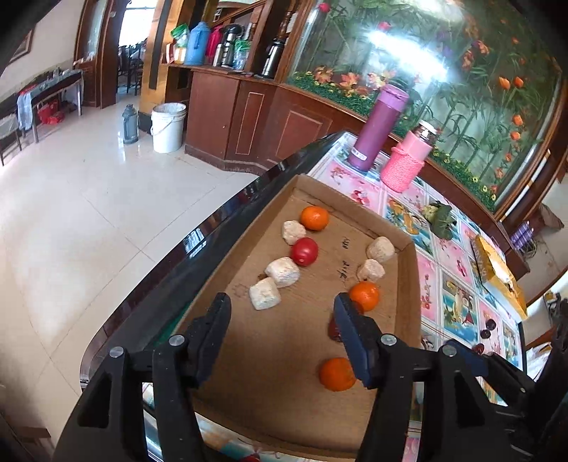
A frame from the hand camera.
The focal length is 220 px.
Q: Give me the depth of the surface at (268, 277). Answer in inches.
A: 8.2
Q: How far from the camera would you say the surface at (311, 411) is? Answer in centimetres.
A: 14.3
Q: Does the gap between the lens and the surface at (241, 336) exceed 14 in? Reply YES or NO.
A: NO.
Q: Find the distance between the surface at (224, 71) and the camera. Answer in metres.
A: 1.059
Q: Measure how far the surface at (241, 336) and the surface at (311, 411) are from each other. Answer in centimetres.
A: 9.2
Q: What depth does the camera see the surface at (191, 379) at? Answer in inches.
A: 2.4
